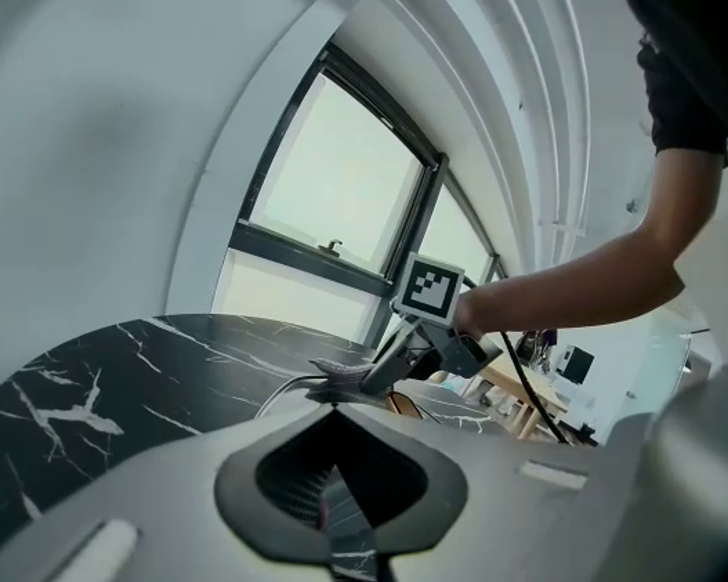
<question>For this image, determine the depth of the spot at pixel (513, 375).
1) 162.7cm 2) 99.7cm</question>
<answer>2) 99.7cm</answer>
<question>Please verify whether the lens is less than 35cm from the spot at pixel (281, 315).
1) Yes 2) No</question>
<answer>2) No</answer>
<question>Judging by depth only, is the spot at pixel (473, 140) nearer to the viewer than the spot at pixel (428, 264)?
1) No 2) Yes</question>
<answer>1) No</answer>
<question>Let me know the depth of the spot at pixel (245, 161).
1) 70.5cm 2) 33.7cm</question>
<answer>2) 33.7cm</answer>
<question>Give me the direct distance from the spot at pixel (513, 375) to the spot at pixel (428, 264).
1) 72.8cm 2) 45.0cm 3) 191.2cm 4) 118.0cm</question>
<answer>4) 118.0cm</answer>
<question>what is distance of the spot at pixel (468, 133) to the camera
1) 230.0cm 2) 56.2cm 3) 143.8cm 4) 89.9cm</question>
<answer>4) 89.9cm</answer>
<question>What depth would a depth sensor at the camera report for the spot at pixel (213, 245)?
1) 14.5cm 2) 34.5cm 3) 53.0cm 4) 22.4cm</question>
<answer>2) 34.5cm</answer>
